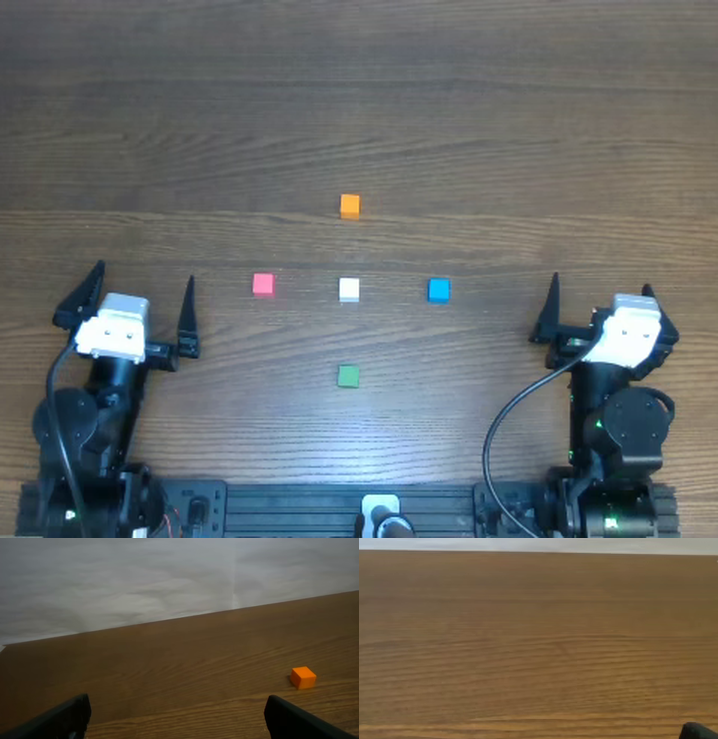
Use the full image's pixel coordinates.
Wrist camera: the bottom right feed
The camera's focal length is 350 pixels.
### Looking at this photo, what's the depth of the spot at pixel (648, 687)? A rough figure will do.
37 cm.

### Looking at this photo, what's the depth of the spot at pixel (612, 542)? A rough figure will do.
64 cm.

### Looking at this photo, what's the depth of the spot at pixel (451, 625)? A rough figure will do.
42 cm.

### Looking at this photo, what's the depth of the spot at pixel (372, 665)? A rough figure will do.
35 cm.

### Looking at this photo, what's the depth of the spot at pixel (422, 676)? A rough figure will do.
34 cm.

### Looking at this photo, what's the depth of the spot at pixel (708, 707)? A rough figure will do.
36 cm.

